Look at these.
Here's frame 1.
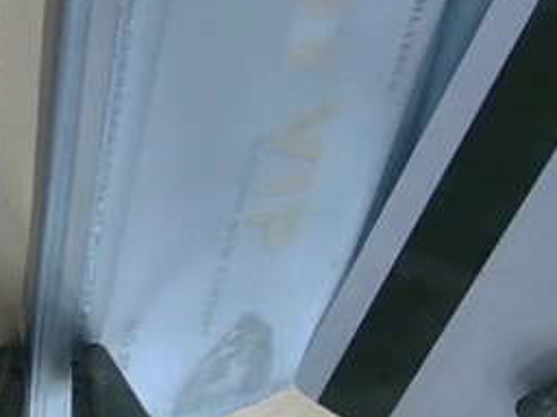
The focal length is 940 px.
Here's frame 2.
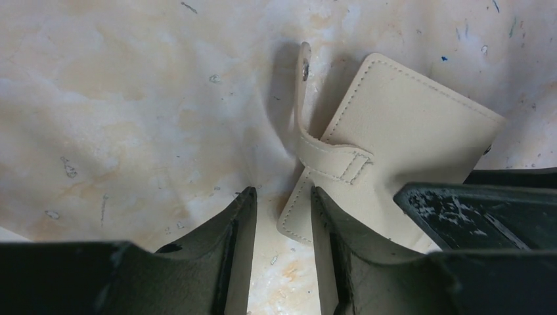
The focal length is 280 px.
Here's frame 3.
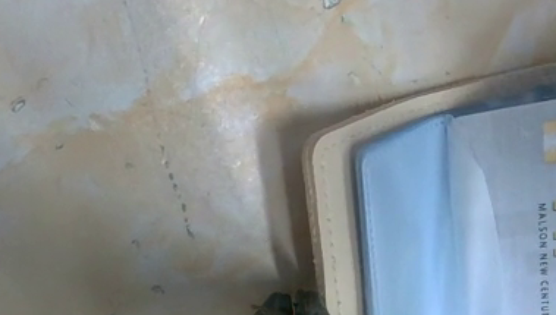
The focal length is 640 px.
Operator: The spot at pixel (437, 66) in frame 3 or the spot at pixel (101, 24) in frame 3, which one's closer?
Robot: Of the spot at pixel (101, 24) in frame 3 and the spot at pixel (437, 66) in frame 3, the one in front from the camera's view is the spot at pixel (101, 24) in frame 3.
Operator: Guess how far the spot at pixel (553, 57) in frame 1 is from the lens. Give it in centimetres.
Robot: The range from the camera to the spot at pixel (553, 57) in frame 1 is 16.2 cm.
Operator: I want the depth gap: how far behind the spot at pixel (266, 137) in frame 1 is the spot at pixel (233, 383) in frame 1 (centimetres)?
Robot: The spot at pixel (233, 383) in frame 1 is more remote from the camera than the spot at pixel (266, 137) in frame 1 by 2.9 cm.
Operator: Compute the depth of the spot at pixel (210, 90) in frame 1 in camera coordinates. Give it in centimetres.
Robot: Relative to the camera, the spot at pixel (210, 90) in frame 1 sits at a depth of 13.7 cm.
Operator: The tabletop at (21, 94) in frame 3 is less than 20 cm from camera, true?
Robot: Yes.
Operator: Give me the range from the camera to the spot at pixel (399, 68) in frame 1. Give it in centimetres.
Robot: The photo places the spot at pixel (399, 68) in frame 1 at a depth of 16.0 cm.
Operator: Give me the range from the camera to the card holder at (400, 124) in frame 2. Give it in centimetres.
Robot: Looking through the camera, the card holder at (400, 124) in frame 2 is about 13.5 cm away.
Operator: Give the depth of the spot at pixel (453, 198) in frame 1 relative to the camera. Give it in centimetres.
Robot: The spot at pixel (453, 198) in frame 1 sits 17.2 cm from the camera.
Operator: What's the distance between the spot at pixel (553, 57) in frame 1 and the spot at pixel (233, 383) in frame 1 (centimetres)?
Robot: As the crow flies, the spot at pixel (553, 57) in frame 1 to the spot at pixel (233, 383) in frame 1 is 7.7 cm.
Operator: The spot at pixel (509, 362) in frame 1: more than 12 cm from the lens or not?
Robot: Yes.
